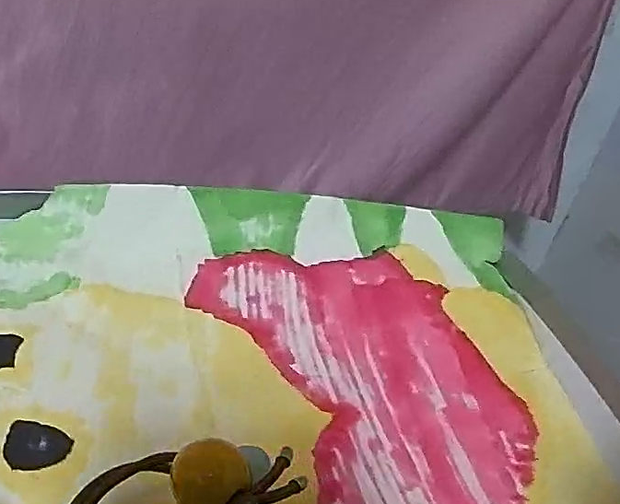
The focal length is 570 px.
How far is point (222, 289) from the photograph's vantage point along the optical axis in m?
0.239

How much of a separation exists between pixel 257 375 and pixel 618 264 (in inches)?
49.85

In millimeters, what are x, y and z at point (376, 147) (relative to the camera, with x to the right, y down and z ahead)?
(115, -182, 967)

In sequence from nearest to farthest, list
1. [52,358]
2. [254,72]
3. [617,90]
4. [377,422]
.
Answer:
[52,358], [377,422], [254,72], [617,90]

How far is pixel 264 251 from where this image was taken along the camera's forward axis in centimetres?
25.8

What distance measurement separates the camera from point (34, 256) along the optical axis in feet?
0.720

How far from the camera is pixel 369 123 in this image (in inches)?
37.57

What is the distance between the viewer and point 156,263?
0.236 meters

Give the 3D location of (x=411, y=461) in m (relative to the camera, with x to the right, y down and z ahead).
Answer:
(0.039, 0.076, 0.198)

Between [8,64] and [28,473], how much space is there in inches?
28.02

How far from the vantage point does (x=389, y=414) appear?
8.52 inches

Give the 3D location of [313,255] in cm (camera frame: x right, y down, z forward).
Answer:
(0.2, 0.2, 26.7)

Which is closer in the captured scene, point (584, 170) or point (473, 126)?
point (473, 126)

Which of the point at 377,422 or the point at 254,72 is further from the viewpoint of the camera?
the point at 254,72

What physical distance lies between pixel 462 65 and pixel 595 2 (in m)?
0.365

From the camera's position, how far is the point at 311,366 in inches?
8.88

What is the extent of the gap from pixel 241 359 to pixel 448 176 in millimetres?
918

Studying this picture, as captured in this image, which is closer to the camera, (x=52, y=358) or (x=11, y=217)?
(x=52, y=358)

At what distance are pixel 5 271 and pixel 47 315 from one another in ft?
0.103

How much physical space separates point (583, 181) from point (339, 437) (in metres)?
1.346

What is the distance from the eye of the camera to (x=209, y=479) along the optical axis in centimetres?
10.9

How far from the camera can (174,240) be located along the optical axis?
24.3 centimetres

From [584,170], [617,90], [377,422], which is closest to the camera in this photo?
[377,422]
